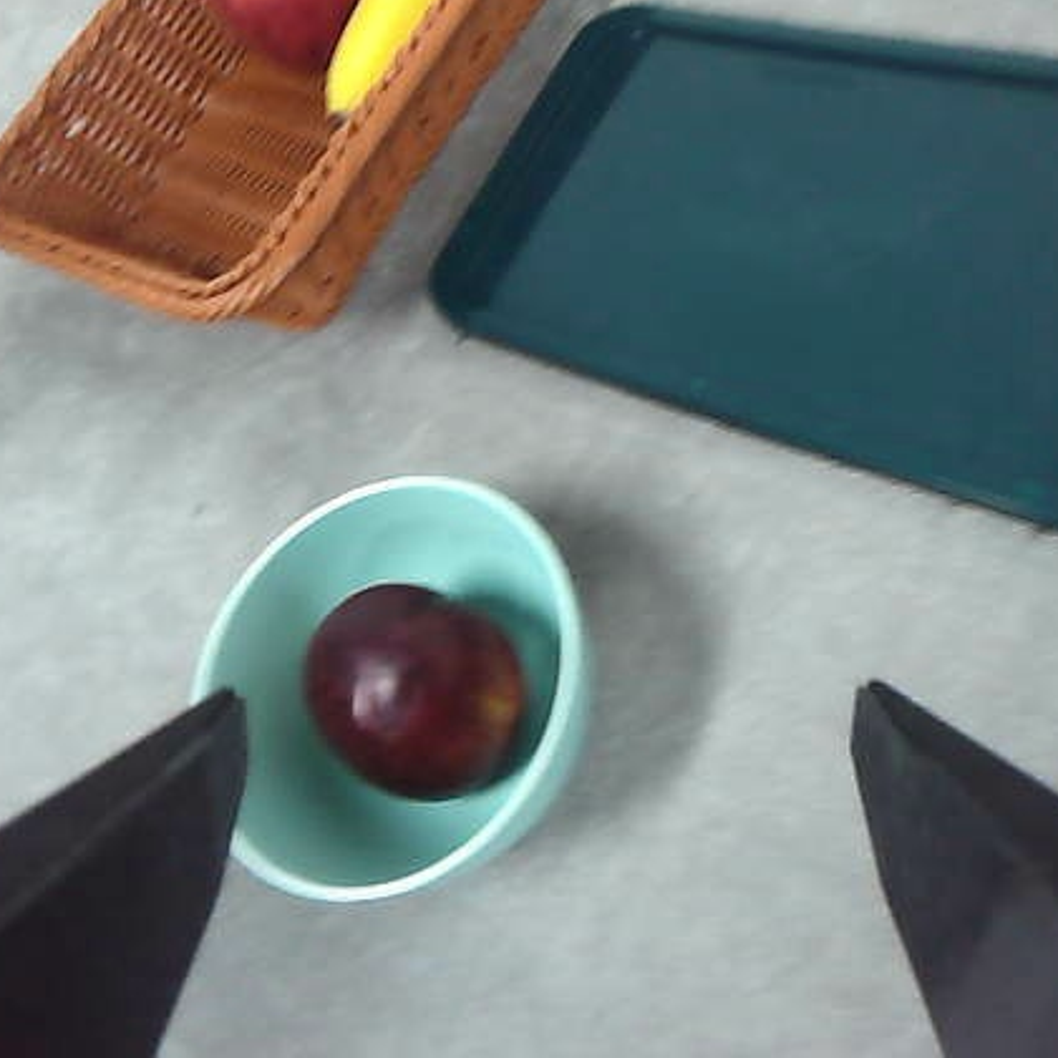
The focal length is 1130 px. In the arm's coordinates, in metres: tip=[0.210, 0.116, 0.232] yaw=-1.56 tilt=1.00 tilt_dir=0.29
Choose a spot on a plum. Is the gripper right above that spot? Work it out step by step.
Plum: pixel (414, 678)
Where the gripper would land: (881, 987)
Error right in the image ≈ -0.101 m
Error up in the image ≈ 0.071 m
Image right, in the arm's axes = (cos(yaw), sin(yaw)) = (cos(-1.56), sin(-1.56)) = (0.011, -1.000)
Image up, in the arm's axes = (-sin(yaw), cos(yaw)) = (1.000, 0.011)
Move = error right * image right + error up * image up = -0.101 * (0.011, -1.000) + 0.071 * (1.000, 0.011) = (0.070, 0.102) m
Target = tip + move = (0.210, 0.116) + (0.070, 0.102) = (0.280, 0.218) m
Distance to move = sqrt(0.070^2 + 0.102^2) = 0.124 m
Lined up (within 0.02 m)? 0.124 >= 0.02, so no
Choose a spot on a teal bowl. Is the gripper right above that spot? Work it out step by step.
Teal bowl: pixel (318, 832)
Where the gripper would land: (881, 987)
Error right in the image ≈ -0.146 m
Error up in the image ≈ 0.042 m
Image right, in the arm's axes = (cos(yaw), sin(yaw)) = (cos(-1.56), sin(-1.56)) = (0.011, -1.000)
Image up, in the arm's axes = (-sin(yaw), cos(yaw)) = (1.000, 0.011)
Move = error right * image right + error up * image up = -0.146 * (0.011, -1.000) + 0.042 * (1.000, 0.011) = (0.040, 0.146) m
Target = tip + move = (0.210, 0.116) + (0.040, 0.146) = (0.250, 0.262) m
Distance to move = sqrt(0.040^2 + 0.146^2) = 0.151 m
Lined up (within 0.02 m)? 0.151 >= 0.02, so no
